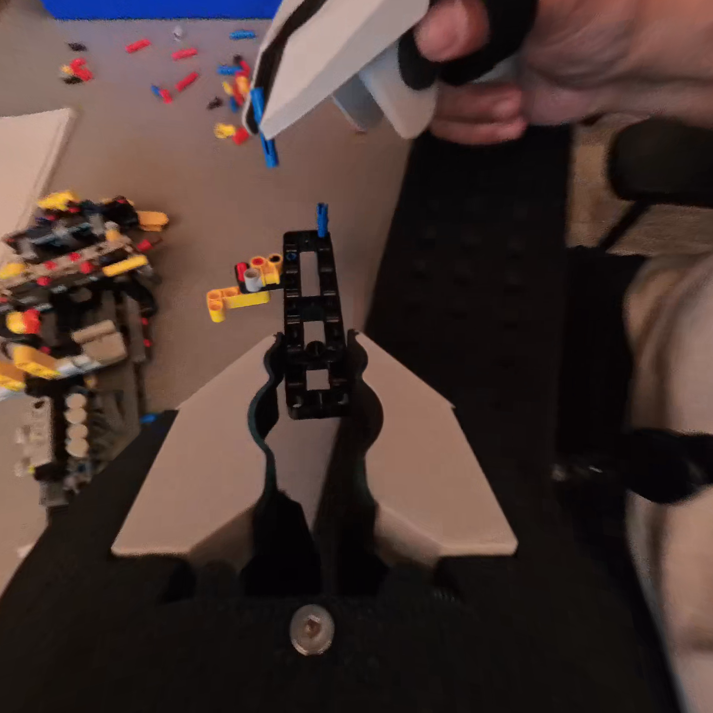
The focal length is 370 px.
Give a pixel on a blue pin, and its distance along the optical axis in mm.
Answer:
(322,215), 175 mm

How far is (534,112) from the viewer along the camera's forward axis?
215 mm

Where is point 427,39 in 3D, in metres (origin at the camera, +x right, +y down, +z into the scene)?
(0.022, -0.106, 0.133)

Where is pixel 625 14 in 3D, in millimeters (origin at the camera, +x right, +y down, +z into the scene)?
(105, -136, 166)

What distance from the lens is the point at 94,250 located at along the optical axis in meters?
0.221

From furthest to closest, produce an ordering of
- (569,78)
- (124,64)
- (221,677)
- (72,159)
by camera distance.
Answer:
(124,64), (72,159), (569,78), (221,677)

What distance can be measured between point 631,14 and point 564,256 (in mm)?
97

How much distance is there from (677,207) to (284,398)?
1.320 meters

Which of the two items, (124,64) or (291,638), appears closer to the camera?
(291,638)

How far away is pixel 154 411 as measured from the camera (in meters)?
0.206

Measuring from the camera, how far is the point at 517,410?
0.181m

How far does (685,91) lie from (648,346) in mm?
133

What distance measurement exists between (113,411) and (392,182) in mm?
231

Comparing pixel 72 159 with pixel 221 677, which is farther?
pixel 72 159

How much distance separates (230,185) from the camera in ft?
0.902

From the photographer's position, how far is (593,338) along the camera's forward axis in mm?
263

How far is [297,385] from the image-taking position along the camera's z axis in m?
0.132

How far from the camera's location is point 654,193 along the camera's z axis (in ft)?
0.946
